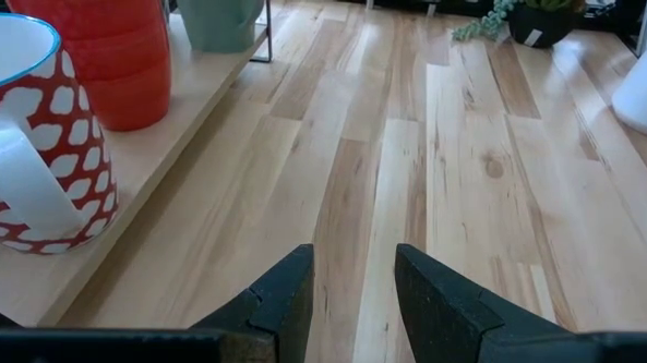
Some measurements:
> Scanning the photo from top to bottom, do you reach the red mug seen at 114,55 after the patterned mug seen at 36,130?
No
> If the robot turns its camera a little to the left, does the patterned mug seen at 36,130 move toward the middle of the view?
Yes
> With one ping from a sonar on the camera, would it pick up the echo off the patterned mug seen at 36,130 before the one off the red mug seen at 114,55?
Yes
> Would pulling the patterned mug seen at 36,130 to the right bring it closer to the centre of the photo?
Yes
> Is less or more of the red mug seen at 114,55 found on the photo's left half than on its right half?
More
